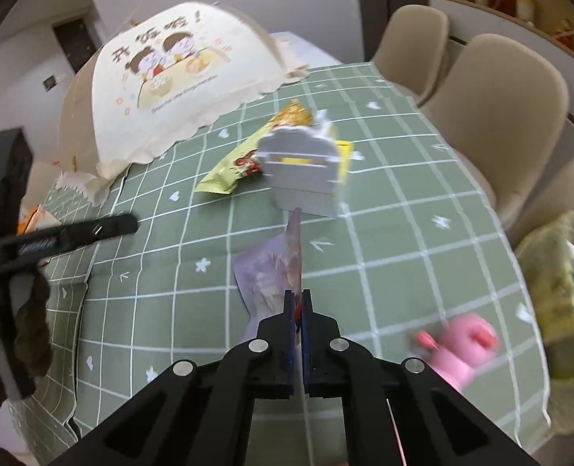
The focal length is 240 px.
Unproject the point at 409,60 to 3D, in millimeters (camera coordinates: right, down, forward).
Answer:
(541, -782, 777)

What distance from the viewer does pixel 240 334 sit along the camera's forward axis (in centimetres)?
15.5

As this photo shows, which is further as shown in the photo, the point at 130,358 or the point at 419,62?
the point at 419,62

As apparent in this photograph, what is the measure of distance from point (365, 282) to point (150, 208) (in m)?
0.245

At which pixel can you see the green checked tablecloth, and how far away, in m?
[392, 249], 0.166 m

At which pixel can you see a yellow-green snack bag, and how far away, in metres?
[243,161], 0.205 metres

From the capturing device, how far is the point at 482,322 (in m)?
0.093

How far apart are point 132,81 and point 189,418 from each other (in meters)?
0.428

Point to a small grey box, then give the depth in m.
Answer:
[302,172], 0.160 m

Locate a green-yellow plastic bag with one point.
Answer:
[568,288]

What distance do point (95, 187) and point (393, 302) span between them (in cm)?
40.5

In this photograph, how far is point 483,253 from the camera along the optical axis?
0.473ft

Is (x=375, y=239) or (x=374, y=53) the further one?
(x=374, y=53)

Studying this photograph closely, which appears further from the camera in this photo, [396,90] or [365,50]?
[365,50]

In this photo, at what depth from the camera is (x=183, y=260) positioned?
0.199 meters

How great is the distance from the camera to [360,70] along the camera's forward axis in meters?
0.349

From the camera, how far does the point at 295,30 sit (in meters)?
1.304

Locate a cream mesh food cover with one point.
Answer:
[169, 77]

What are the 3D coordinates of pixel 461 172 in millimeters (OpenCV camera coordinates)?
(172, -61, 190)

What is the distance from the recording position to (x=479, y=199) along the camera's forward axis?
0.169m

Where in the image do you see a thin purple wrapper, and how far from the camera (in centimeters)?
(273, 274), 15.6 centimeters

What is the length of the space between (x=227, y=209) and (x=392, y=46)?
46.60 inches

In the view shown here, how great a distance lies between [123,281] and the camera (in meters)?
0.204
